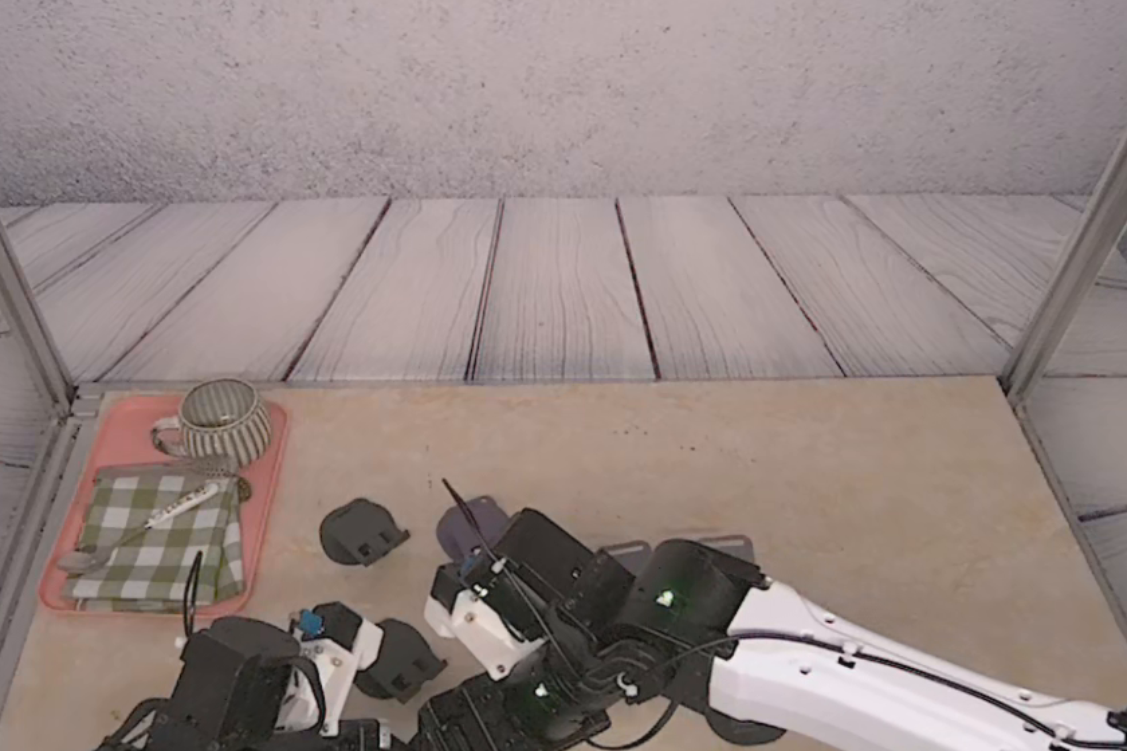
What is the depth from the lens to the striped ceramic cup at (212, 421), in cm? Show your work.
Edges: (153, 421), (271, 421)
Physical size ≈ 13.0 cm
Size in the image = 271 - 153 = 118 px
Focal length ≈ 1010 px
Depth = focal length · physical size / size in the image = 1010 · 13.0 / 118 = 111.3 cm
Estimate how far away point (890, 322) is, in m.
1.211
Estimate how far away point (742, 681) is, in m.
0.508
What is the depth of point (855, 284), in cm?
117.4
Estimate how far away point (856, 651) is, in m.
0.495
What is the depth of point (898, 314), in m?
1.199
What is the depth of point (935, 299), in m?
1.180
